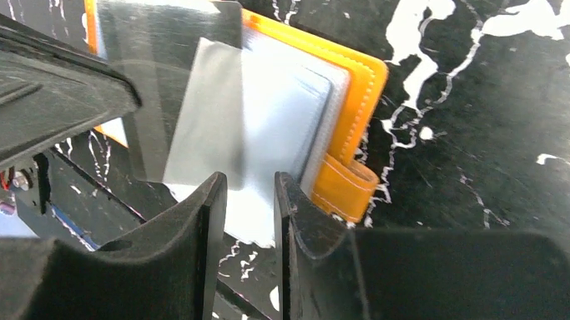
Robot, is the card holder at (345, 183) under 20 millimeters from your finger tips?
No.

